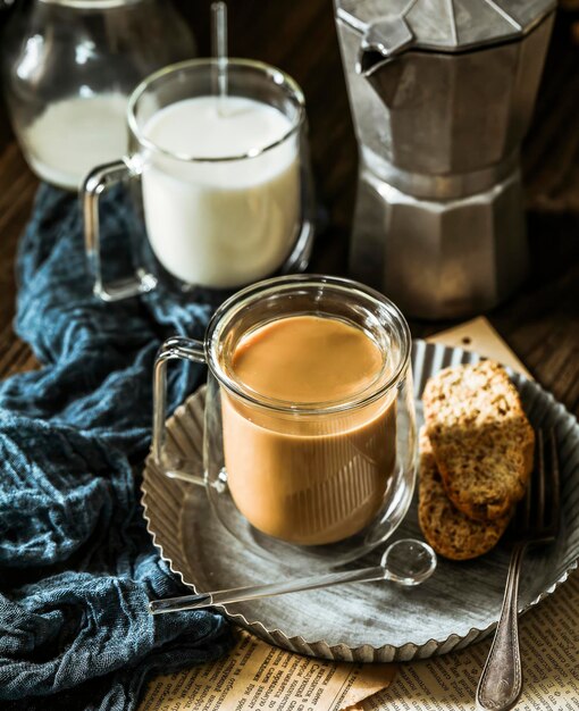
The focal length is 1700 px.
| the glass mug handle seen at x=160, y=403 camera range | 712 mm. |
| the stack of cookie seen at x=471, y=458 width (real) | 46 mm. |
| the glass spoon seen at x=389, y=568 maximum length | 118 mm. |
